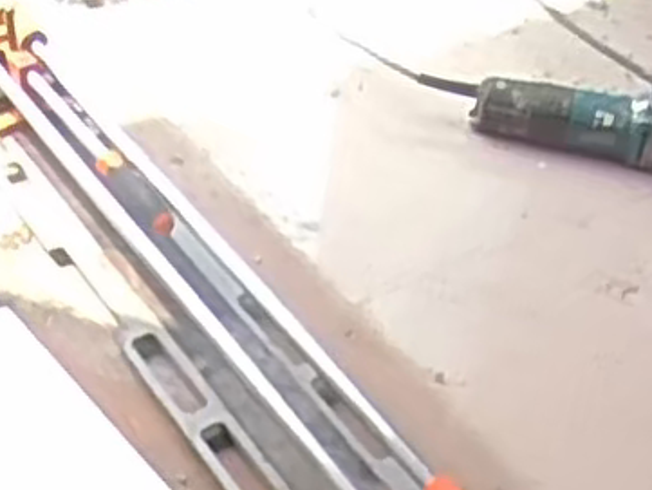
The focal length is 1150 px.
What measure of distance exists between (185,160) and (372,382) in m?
0.341

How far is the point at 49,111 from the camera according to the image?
108.2 cm

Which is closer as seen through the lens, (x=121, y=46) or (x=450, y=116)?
(x=450, y=116)

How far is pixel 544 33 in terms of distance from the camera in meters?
1.429

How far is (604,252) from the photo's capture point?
114.9 cm

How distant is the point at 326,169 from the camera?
1.351 meters

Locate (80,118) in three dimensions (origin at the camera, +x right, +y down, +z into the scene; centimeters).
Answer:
(-23.3, -12.0, 108.2)

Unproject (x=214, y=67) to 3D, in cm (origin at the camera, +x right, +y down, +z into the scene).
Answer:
(-13.7, -21.5, 141.1)

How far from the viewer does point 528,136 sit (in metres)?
1.277

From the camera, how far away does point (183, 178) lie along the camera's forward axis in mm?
1185

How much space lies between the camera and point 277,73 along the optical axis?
4.455 feet

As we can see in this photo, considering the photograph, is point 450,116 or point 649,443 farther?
point 450,116

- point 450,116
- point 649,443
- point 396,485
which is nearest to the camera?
point 396,485

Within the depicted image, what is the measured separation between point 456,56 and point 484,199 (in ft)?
0.805

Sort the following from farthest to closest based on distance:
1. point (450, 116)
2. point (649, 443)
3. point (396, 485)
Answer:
1. point (450, 116)
2. point (649, 443)
3. point (396, 485)

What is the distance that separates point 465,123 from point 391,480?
0.524m

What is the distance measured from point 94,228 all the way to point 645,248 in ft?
1.728

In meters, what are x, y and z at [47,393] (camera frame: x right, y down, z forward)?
(-0.226, 0.120, 0.918)

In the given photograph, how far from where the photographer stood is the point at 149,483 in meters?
0.866

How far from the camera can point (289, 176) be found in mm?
1365

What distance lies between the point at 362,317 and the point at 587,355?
0.661ft

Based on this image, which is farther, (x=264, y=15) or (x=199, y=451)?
(x=264, y=15)

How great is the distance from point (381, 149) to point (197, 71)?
0.262 meters
